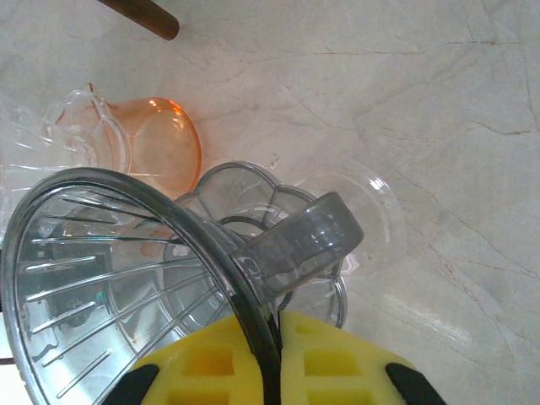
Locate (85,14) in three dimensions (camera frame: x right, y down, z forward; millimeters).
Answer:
(-190, -199, 346)

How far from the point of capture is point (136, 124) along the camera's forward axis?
0.333 meters

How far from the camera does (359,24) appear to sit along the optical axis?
8.77 inches

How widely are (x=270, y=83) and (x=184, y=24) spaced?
0.103 meters

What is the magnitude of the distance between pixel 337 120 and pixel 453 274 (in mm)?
131

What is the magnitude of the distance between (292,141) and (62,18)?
31.0 cm

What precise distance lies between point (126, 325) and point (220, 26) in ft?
0.787

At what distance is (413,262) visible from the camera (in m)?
0.230

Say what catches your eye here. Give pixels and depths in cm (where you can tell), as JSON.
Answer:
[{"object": "grey ribbed dripper", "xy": [110, 278], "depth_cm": 13.5}, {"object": "handle", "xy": [308, 240]}]

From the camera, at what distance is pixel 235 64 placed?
0.271 m

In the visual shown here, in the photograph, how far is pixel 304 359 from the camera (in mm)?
68

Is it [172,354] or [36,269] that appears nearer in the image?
[172,354]

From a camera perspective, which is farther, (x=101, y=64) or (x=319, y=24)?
(x=101, y=64)

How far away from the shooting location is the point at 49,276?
0.386 feet

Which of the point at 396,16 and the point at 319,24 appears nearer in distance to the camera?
the point at 396,16

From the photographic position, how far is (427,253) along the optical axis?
22.4 cm

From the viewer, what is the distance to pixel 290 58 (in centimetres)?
24.9

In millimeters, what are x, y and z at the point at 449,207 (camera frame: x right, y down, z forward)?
(119, 2, 214)
